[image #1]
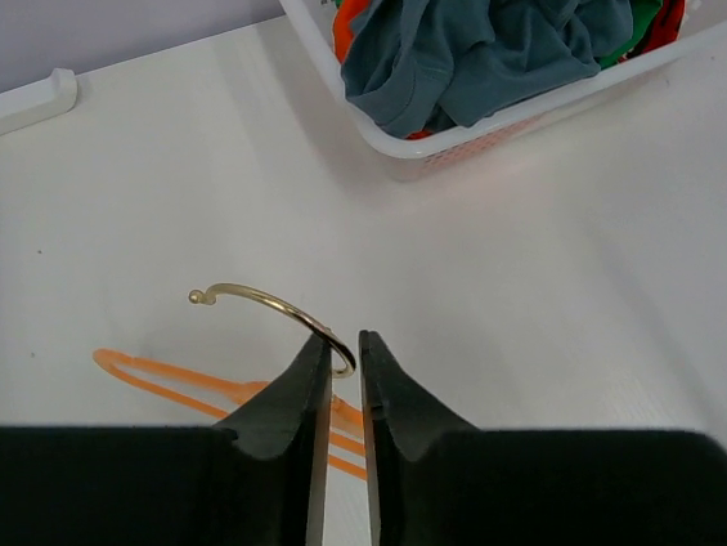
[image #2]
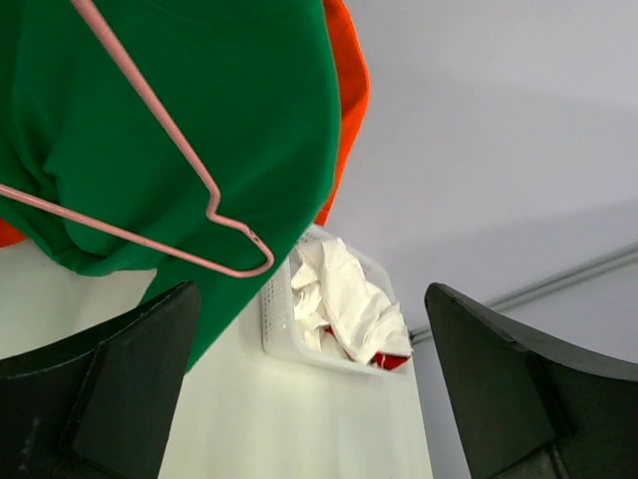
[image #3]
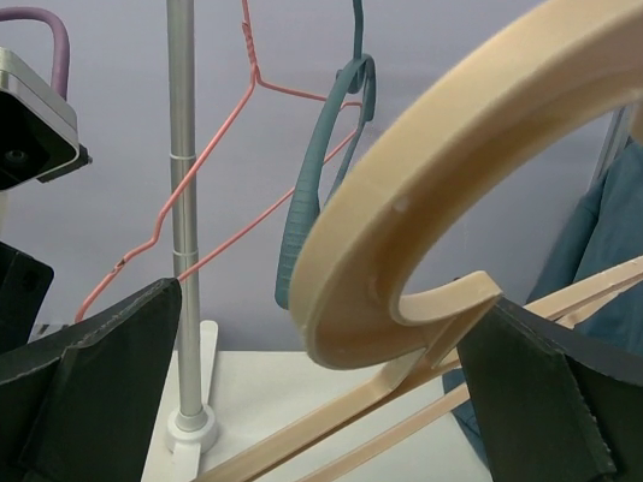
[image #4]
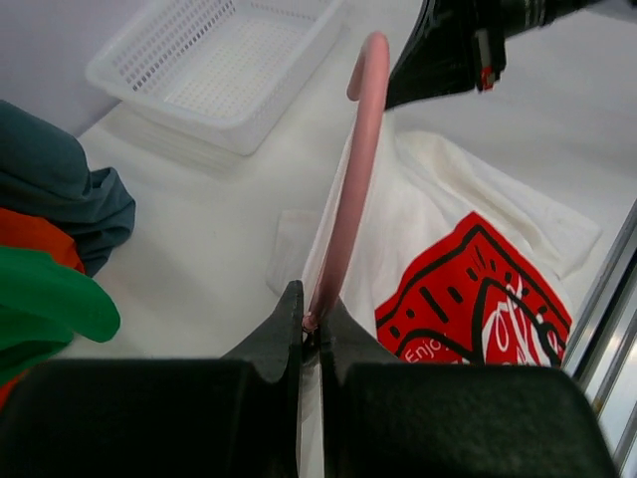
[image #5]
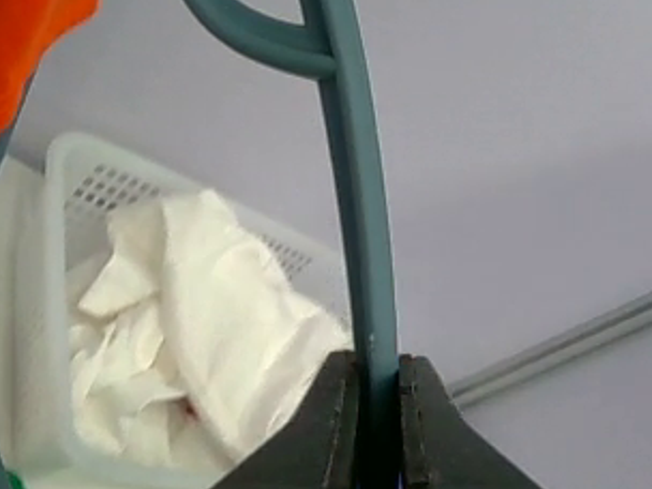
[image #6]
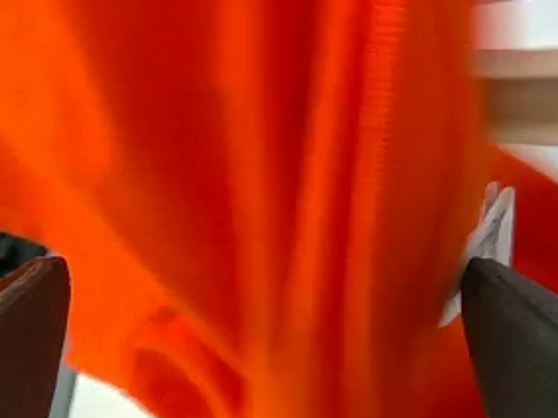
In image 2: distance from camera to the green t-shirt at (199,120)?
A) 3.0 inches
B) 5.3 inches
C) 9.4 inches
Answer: C
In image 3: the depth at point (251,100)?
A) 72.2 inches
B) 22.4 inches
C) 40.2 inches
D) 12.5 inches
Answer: B
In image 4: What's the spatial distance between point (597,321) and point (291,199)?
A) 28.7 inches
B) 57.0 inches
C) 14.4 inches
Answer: C
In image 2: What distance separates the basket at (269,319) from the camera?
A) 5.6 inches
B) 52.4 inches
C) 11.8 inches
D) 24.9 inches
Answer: D
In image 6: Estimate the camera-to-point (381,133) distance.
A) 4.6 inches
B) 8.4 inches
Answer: A
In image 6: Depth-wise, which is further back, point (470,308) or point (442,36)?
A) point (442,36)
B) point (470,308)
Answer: B
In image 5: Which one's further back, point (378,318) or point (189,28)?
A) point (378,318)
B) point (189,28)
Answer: B
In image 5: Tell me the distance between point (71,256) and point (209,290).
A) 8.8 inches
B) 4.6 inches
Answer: B
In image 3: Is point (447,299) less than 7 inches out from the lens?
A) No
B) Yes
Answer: B
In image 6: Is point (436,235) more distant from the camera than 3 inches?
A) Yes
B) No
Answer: A
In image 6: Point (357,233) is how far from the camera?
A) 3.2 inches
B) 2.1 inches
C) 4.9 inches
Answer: C
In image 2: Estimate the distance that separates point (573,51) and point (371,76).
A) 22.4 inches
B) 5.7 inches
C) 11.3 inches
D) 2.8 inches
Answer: C
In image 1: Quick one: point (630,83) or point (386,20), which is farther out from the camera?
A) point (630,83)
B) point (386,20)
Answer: A
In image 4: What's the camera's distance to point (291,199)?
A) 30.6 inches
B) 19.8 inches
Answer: B
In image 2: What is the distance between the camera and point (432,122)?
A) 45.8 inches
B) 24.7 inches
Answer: B
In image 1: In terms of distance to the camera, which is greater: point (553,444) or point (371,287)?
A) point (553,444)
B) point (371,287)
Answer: B
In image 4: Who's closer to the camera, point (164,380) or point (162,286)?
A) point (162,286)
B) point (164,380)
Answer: B
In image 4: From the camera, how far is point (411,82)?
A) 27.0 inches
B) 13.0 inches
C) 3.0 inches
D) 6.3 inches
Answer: B
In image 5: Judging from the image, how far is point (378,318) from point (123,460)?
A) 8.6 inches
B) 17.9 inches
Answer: B
